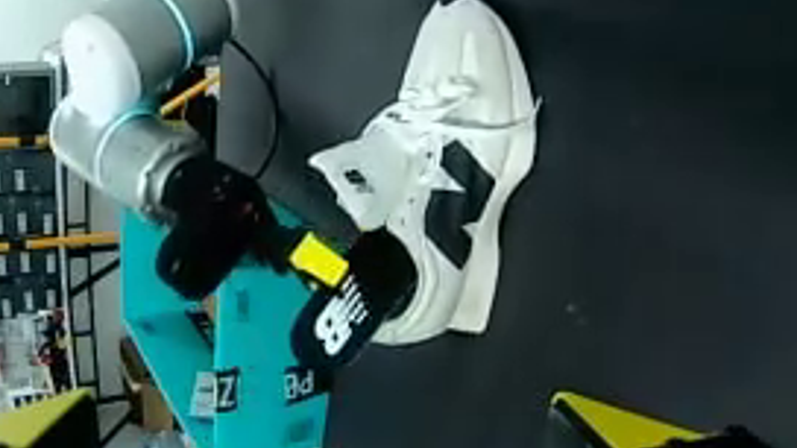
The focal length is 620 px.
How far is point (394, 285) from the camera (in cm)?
45.4
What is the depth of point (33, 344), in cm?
329.3
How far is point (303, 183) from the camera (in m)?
0.77
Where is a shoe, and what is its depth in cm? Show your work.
Location: (435, 165)
Edges: (344, 210), (534, 141)
Apparent span = sqrt((534 - 344)^2 + (210 - 141)^2) = 202 px
True span: about 15.5 cm
Depth = focal length * true span / apparent span = 620 * 15.5 / 202 = 47.6 cm
